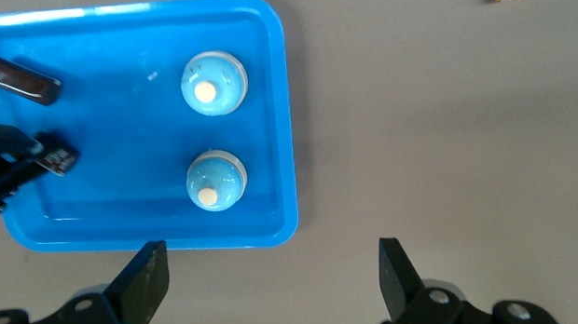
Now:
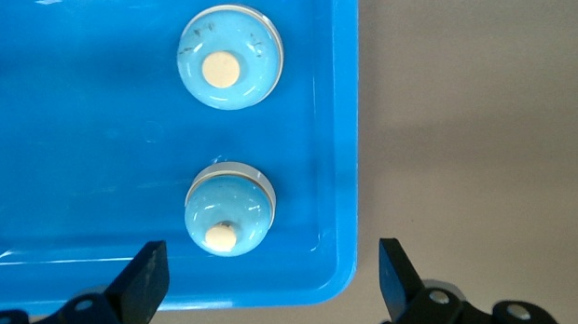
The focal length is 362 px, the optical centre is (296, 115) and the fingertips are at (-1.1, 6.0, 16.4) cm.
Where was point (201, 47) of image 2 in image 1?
[194, 78]
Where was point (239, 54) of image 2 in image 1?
[216, 82]
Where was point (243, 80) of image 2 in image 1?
[219, 98]
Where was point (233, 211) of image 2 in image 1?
[215, 180]
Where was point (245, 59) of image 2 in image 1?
[220, 85]
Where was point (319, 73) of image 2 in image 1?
[268, 91]
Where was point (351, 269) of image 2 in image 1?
[296, 223]
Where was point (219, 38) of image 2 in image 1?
[204, 74]
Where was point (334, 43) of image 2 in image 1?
[272, 75]
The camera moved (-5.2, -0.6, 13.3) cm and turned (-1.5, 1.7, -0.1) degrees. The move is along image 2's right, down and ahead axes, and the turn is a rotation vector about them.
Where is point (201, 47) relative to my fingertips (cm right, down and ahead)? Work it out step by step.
In image 1: (194, 78)
Lens distortion: small
Corrected for the turn = (194, 78) rotated by (1.5, -1.7, 0.1) degrees = (182, 68)
Disparity in y = 68 - 47 = 21 px
Pixels from centre = 68 - 115 = -47 px
Depth = (focal length * move down - pixels from centre * move ahead) / disparity = (362 * (-0.6) - (-47) * 13.3) / 21 = (-217.2 - (-625.1)) / 21 = 407.9 / 21 = 19.4 cm
Right of the camera = (x - centre x) * depth / focal length = (201 - 296) * 19.4 / 362 = -5.1 cm
Down from the camera = (y - centre y) * depth / focal length = (47 - 115) * 19.4 / 362 = -3.6 cm
From the fingertips = (right, down, depth) - fingertips = (-5.1, -3.6, 19.4) - (-1.1, 6.0, 16.4) = (-4.0, -9.6, 3.0) cm
Between the fingers? no
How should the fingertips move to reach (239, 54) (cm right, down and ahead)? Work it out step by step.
In image 1: (216, 82)
Lens distortion: small
Corrected for the turn = (216, 82) rotated by (1.5, -1.7, 0.1) degrees = (204, 72)
Disparity in x = 204 - 239 = -35 px
Pixels from centre = 204 - 296 = -92 px
Depth = (focal length * move right - pixels from centre * move ahead) / disparity = (362 * (-5.2) - (-92) * 13.3) / (-35) = (-1882.4 - (-1223.6)) / (-35) = -658.8 / (-35) = 18.8 cm
Right of the camera = (x - centre x) * depth / focal length = (239 - 296) * 18.8 / 362 = -3.0 cm
Down from the camera = (y - centre y) * depth / focal length = (54 - 115) * 18.8 / 362 = -3.2 cm
From the fingertips = (right, down, depth) - fingertips = (-3.0, -3.2, 18.8) - (-1.1, 6.0, 16.4) = (-1.9, -9.2, 2.4) cm
Between the fingers? no
